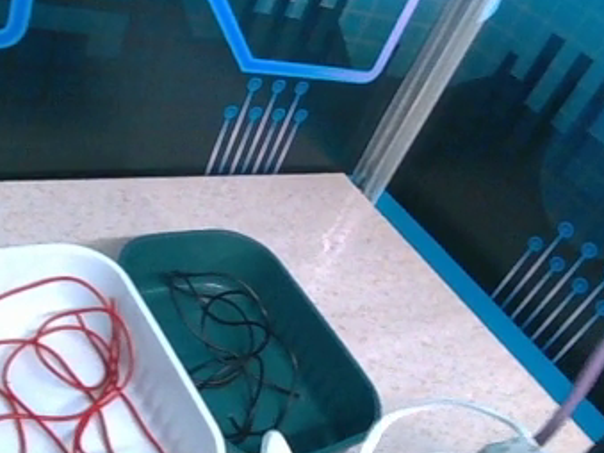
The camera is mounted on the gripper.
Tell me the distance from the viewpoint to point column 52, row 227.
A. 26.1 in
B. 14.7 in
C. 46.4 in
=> A
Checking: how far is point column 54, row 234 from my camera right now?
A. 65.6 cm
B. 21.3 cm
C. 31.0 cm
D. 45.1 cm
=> A
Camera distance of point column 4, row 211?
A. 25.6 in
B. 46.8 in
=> A
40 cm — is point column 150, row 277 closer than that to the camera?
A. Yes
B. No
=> B
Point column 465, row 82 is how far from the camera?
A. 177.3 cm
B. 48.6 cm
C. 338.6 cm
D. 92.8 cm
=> D
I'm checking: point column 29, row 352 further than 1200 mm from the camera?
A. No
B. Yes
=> A
